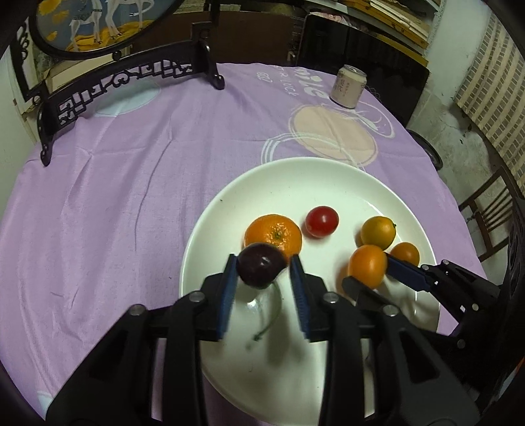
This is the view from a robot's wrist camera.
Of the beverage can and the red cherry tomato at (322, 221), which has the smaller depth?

the red cherry tomato

